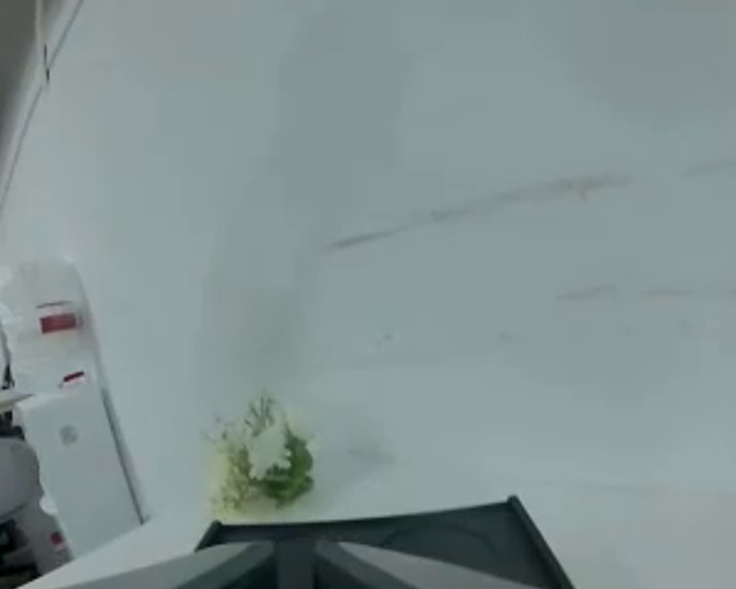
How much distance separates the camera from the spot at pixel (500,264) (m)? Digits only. 0.385
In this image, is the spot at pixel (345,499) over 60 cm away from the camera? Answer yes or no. No.
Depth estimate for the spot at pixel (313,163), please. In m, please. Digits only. 0.489
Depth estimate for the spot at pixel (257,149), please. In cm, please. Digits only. 53.5
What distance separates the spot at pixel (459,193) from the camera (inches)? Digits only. 15.7
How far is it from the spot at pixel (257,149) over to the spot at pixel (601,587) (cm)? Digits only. 67.5
